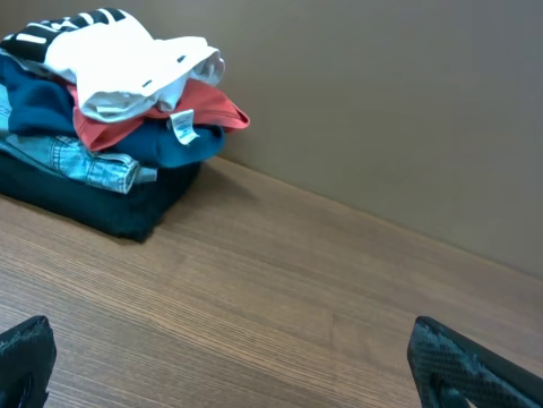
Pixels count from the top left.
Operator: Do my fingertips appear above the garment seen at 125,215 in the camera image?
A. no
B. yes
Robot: A
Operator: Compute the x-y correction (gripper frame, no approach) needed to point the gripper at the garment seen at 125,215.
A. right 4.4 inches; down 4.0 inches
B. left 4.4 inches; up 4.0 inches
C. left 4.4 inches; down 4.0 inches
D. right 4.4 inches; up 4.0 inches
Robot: C
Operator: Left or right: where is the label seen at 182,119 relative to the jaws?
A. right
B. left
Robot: B
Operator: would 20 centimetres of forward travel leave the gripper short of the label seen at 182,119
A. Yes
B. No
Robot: A
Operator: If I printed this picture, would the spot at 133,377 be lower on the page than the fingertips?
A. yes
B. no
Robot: A
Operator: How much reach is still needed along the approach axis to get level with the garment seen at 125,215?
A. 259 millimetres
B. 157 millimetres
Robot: A
